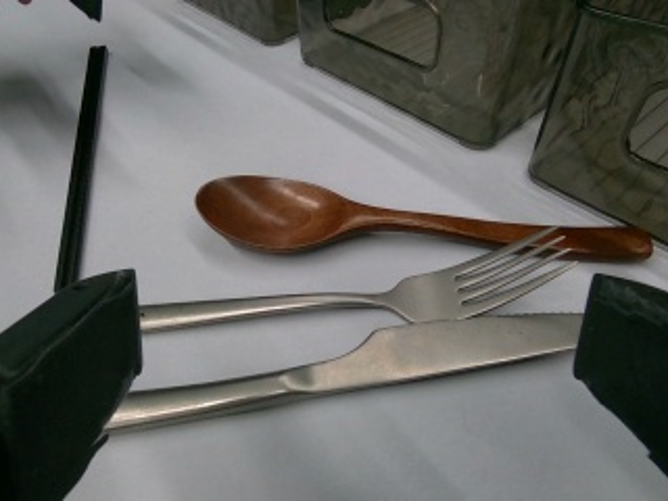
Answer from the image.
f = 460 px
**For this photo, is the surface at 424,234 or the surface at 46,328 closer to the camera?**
the surface at 46,328

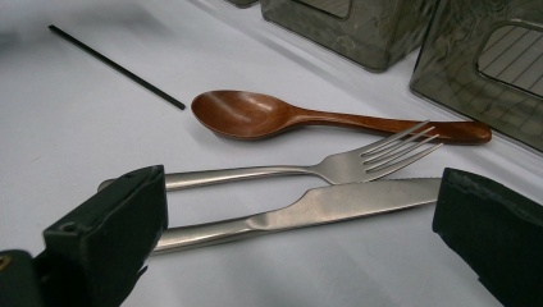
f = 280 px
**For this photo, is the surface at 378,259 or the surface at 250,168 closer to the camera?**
the surface at 378,259

